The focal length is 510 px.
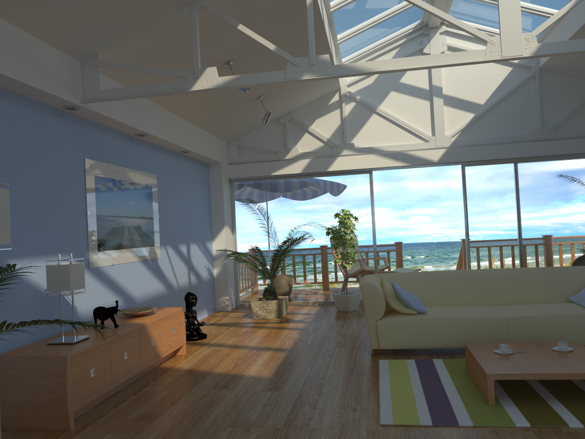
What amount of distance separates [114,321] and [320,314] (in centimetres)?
336

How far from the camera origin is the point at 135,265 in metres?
5.12

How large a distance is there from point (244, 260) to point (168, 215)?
159cm

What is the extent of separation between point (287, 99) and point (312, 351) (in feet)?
12.2

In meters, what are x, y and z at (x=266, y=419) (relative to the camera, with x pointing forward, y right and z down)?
(3.09, -0.16, 1.22)

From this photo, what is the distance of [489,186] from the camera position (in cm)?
726

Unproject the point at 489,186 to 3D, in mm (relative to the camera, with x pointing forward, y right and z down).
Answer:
(7258, 2820, -471)

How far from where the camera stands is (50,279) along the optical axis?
11.2 ft

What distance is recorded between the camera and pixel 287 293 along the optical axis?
7.78 metres

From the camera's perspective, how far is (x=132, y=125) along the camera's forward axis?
480cm

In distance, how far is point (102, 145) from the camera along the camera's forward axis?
4620 millimetres

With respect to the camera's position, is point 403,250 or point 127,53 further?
point 403,250

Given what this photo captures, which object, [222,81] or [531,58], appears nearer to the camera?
[531,58]

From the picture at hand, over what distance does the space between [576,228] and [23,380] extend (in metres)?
6.92

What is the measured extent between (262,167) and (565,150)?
431 cm

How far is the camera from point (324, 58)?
3.67 meters

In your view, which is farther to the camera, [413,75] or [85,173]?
[413,75]

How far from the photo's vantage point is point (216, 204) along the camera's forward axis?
24.7 ft

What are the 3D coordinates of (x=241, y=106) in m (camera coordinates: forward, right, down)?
(6.53, -0.66, -1.46)

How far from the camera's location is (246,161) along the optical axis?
7.83m

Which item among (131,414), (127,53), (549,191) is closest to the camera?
(131,414)

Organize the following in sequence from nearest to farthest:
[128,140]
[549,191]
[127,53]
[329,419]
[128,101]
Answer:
1. [329,419]
2. [127,53]
3. [128,101]
4. [128,140]
5. [549,191]

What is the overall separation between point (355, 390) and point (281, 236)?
4399 millimetres
